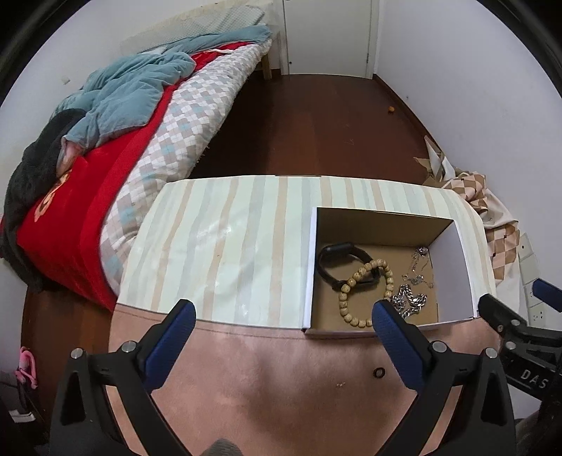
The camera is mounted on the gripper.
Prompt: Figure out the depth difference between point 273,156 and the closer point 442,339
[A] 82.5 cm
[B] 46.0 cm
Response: [A] 82.5 cm

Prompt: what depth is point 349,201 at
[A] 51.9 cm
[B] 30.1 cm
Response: [B] 30.1 cm

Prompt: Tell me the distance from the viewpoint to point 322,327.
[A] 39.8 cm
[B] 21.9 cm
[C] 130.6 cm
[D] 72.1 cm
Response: [B] 21.9 cm

